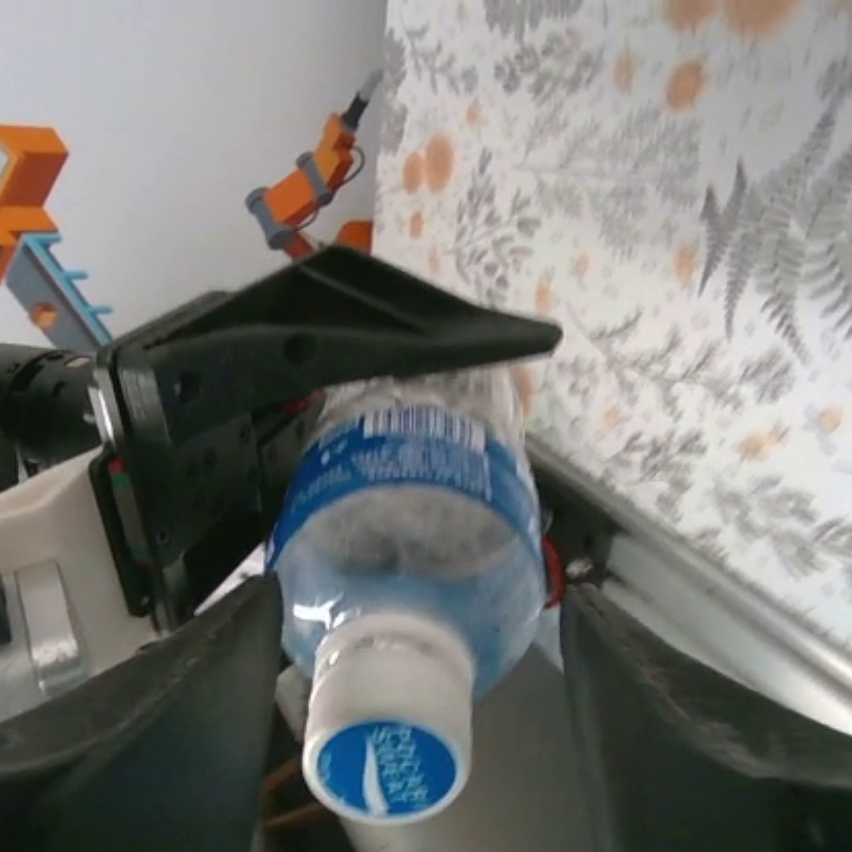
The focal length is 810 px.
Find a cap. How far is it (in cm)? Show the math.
Location: (387, 746)
Opposite edges: (384, 822), (391, 612)
Span in pixels = √((391 − 384)² + (822 − 612)²) = 210 px
Physical span ≈ 3.7 cm
Distance = focal length × physical span ÷ span in pixels = 810 × 3.7 ÷ 210 = 14.3 cm
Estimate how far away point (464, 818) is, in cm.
68.8
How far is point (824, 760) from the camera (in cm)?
6.7
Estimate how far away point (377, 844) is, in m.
0.877
